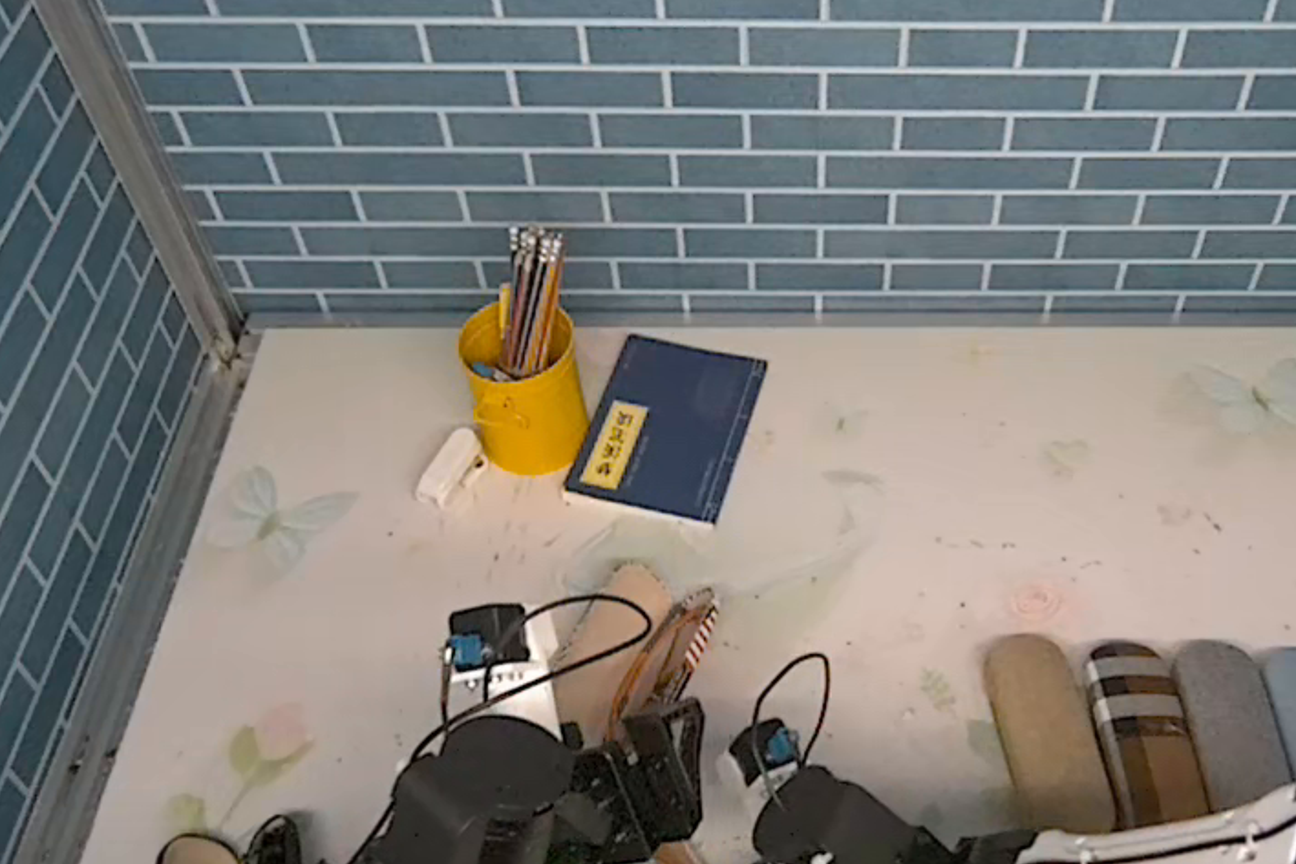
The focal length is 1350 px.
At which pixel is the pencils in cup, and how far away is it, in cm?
(534, 249), 104.3 cm
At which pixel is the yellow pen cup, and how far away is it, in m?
(525, 426), 1.064 m
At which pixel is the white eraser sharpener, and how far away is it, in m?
(454, 466), 1.085 m
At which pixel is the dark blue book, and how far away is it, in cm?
(668, 424), 114.3 cm
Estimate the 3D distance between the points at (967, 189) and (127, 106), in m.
0.680
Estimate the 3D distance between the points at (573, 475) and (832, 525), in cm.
21.7
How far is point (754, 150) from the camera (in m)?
1.122
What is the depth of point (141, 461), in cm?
113.9
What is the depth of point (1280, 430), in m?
1.165
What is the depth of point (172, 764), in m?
0.957
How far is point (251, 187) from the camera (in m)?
1.150
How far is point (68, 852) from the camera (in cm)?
93.5
